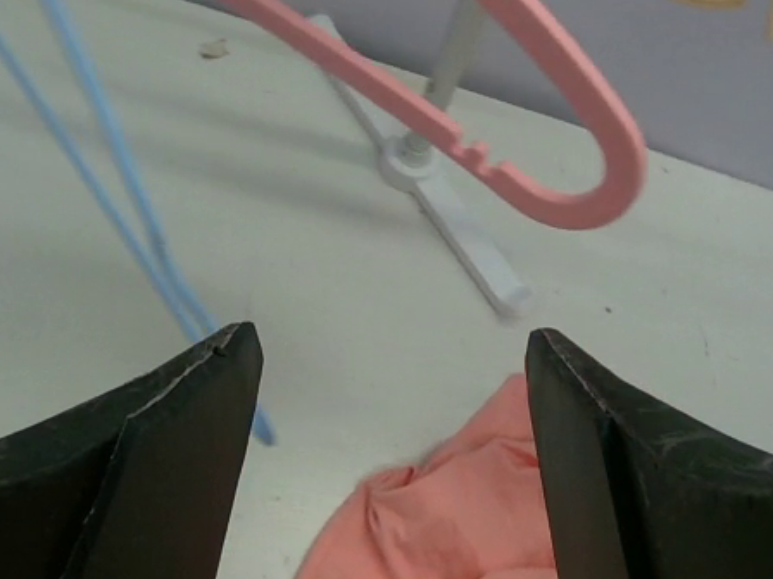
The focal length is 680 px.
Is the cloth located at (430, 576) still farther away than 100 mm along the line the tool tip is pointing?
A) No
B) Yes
A
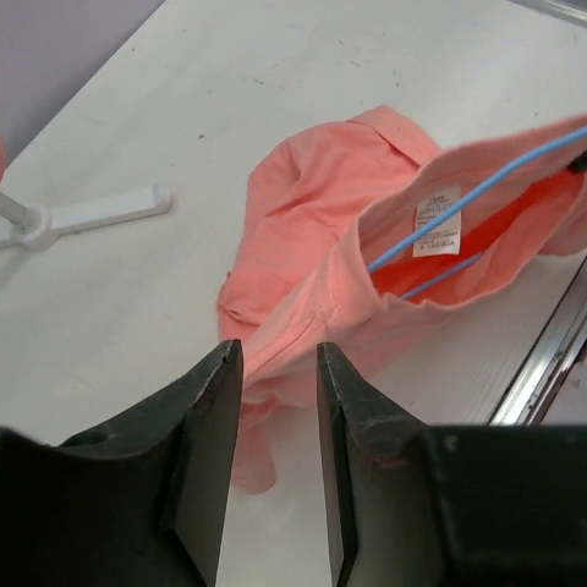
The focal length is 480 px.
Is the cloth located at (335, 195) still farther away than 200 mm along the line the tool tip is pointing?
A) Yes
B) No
A
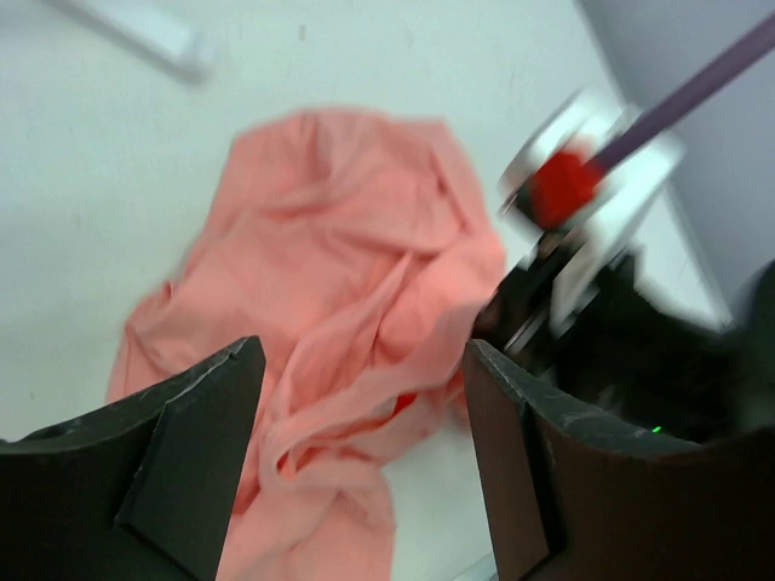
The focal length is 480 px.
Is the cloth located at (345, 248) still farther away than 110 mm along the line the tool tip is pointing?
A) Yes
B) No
A
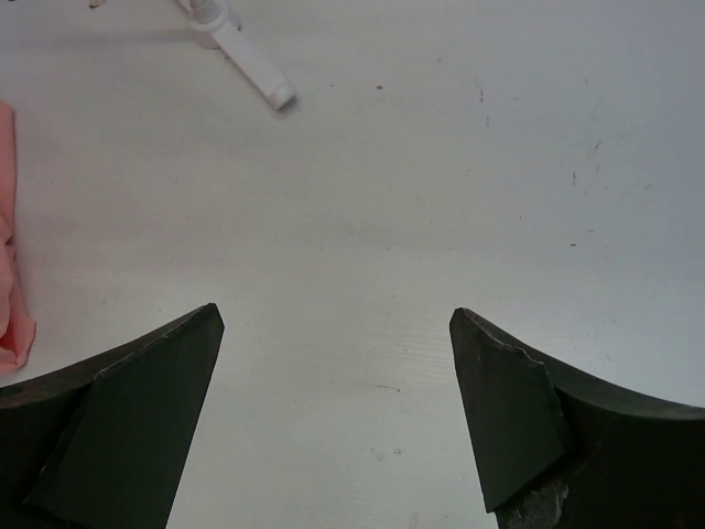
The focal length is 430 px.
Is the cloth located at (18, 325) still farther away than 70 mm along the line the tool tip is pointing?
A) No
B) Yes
B
